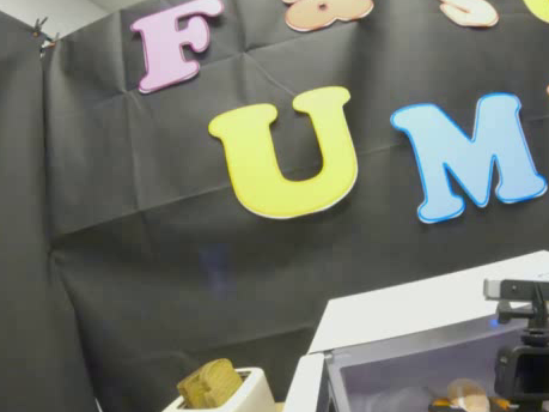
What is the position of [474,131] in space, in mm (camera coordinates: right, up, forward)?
(489, 227, 847)

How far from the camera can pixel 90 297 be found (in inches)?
33.57

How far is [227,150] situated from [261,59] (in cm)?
32.4

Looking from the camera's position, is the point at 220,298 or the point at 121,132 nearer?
the point at 220,298

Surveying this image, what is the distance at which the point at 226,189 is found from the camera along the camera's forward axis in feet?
2.92

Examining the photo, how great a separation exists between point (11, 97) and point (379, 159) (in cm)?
102.9

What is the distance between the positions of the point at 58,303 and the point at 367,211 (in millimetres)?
788

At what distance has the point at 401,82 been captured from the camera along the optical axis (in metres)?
0.91

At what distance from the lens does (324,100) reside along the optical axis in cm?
91.8

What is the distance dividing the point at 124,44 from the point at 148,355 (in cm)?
104.1

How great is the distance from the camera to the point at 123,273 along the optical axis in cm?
86.3

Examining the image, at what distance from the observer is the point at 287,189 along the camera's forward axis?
0.88 m

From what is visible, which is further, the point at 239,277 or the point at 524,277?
the point at 239,277

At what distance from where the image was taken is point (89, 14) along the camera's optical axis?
2.21 m

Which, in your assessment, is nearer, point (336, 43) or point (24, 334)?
point (24, 334)

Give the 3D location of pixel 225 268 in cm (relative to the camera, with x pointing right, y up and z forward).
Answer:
(-11.2, -16.0, 85.1)

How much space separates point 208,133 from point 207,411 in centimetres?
71.6

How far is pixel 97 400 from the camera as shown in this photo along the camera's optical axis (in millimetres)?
806

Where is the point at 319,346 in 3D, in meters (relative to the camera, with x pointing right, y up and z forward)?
(0.053, -0.185, 0.415)

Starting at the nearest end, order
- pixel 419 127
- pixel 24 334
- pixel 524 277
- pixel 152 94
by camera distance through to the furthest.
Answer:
pixel 524 277 → pixel 24 334 → pixel 419 127 → pixel 152 94

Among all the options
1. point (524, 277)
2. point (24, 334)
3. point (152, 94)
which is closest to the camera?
point (524, 277)

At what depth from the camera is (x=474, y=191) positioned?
82.1 cm

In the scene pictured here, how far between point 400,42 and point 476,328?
886 millimetres
